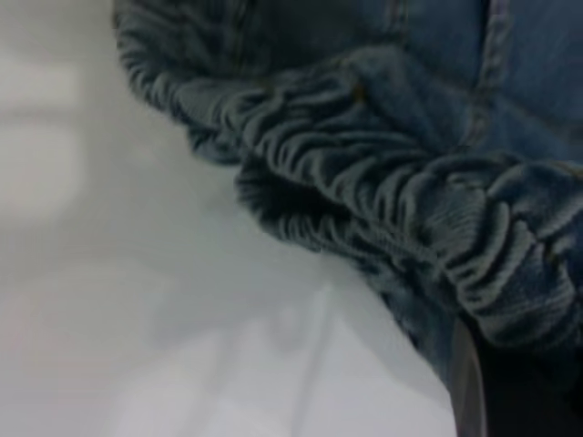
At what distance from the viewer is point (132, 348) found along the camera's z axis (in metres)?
0.29

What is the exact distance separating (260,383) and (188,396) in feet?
0.13

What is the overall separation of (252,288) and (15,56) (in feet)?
0.53

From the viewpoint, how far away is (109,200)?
0.28 metres

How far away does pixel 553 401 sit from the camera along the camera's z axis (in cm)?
8.7

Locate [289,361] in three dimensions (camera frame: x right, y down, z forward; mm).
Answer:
(-5, 78, 316)

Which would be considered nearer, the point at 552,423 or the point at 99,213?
the point at 552,423

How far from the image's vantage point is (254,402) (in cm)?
31.3

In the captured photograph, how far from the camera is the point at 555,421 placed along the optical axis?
8.0cm

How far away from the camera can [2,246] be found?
266 millimetres

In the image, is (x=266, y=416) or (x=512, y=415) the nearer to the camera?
(x=512, y=415)

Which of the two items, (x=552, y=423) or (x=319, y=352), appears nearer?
(x=552, y=423)

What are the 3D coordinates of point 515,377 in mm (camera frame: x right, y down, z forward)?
(36, 26, 95)

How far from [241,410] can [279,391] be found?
2.3 cm

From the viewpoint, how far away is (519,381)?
3.68 inches

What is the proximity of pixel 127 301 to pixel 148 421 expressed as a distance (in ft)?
0.22

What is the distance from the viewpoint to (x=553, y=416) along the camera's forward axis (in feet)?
0.27

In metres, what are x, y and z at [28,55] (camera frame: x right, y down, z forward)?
(-0.125, -0.079, 0.261)

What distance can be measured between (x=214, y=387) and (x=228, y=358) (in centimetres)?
1.7

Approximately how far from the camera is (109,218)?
0.28 meters

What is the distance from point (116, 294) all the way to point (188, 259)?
0.04 meters
